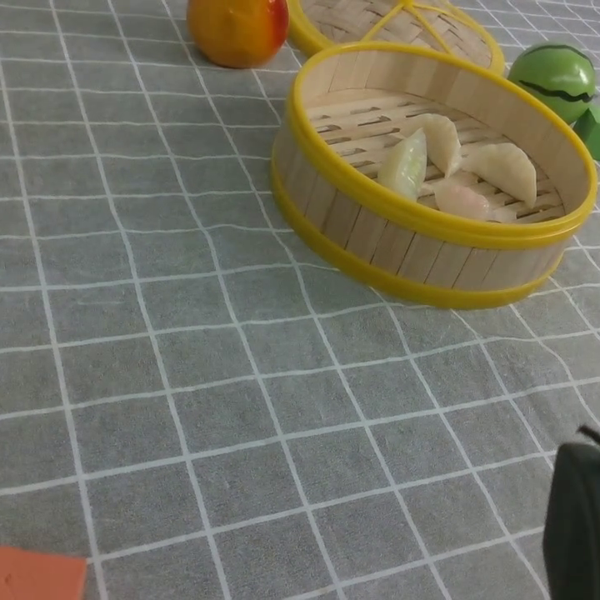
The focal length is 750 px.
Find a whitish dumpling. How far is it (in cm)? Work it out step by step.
Pixel: (500, 163)
Edge pixels: (477, 150), (536, 184)
Apparent size = √((536 - 477)² + (184 - 150)²) = 68 px
Physical size ≈ 5.0 cm
Depth = focal length · physical size / apparent size = 750 · 5.0 / 68 = 55.1 cm
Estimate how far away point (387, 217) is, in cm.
44.8
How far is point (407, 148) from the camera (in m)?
0.523
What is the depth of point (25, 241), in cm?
43.4
